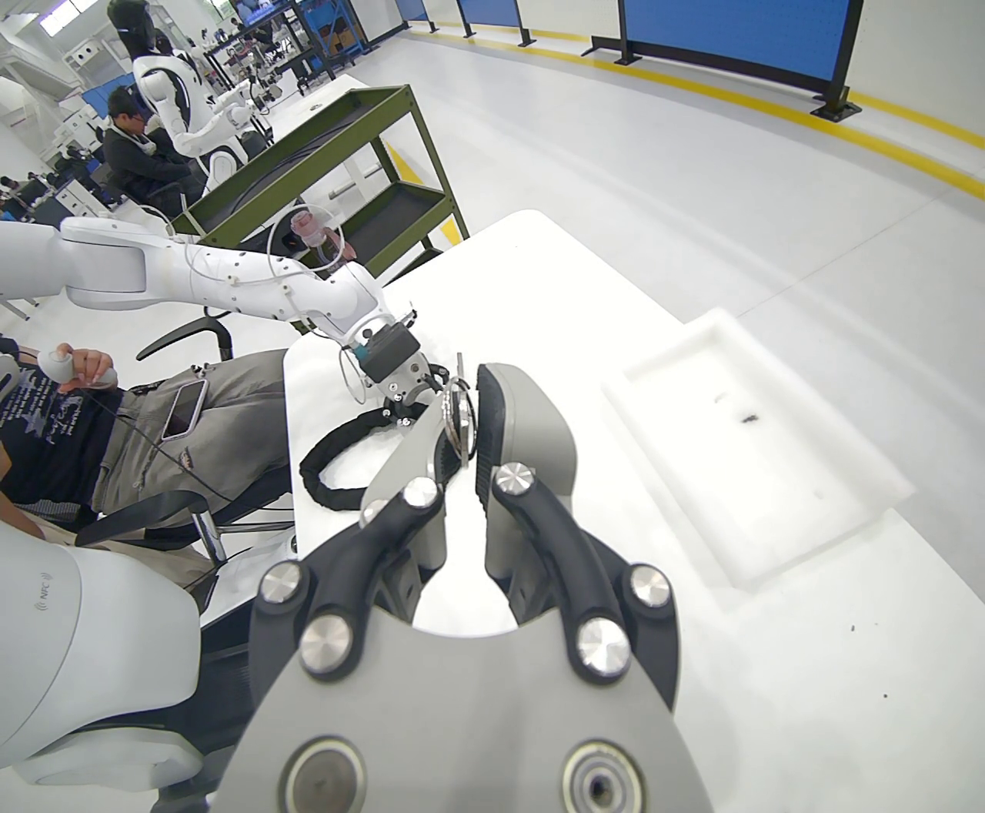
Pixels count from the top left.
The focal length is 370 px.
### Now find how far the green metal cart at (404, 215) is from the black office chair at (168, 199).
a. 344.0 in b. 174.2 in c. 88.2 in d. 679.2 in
c.

